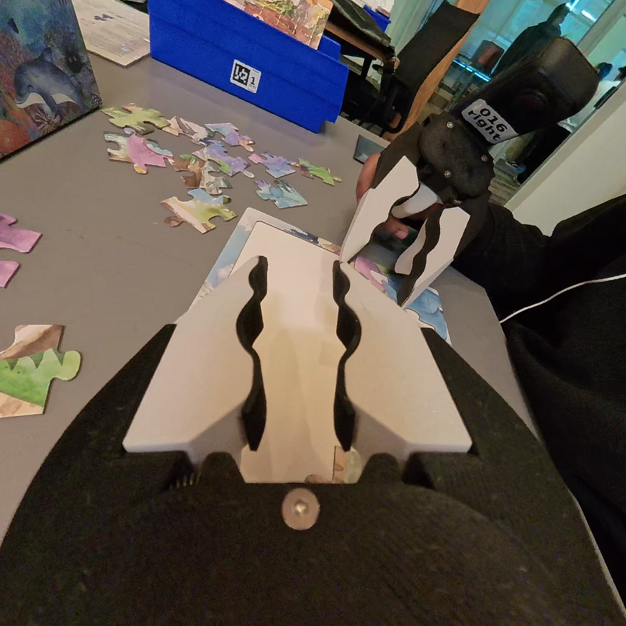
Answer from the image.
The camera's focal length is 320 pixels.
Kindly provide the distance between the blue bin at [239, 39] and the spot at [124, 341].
45.6 cm
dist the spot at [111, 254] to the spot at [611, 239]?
46.5 cm
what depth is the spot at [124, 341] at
17.0 cm
